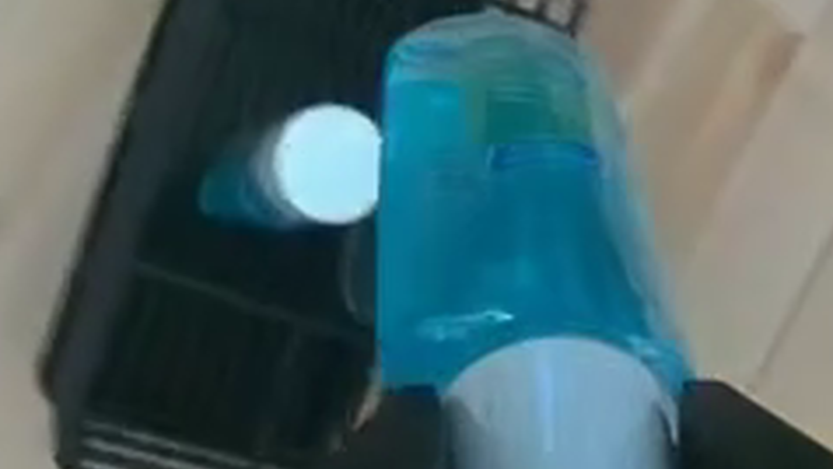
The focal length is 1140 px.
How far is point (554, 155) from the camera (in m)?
0.133
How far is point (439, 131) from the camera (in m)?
0.140
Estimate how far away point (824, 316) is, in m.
0.378
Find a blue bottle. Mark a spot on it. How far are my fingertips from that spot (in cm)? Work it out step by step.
Where the fingertips would meet: at (570, 423), depth ≈ 11.0 cm
Blue bottle: at (523, 323), depth ≈ 11.0 cm
Ahead = object depth - fingertip depth = 11.0 - 11.0 = 0.0 cm
Right of the fingertips ≈ -0.5 cm
Down from the fingertips ≈ -1.0 cm
Straight-line distance = √(ahead² + right² + down²) = √(0.0² + (-0.5)² + (-1.0)²) = 1.1 cm
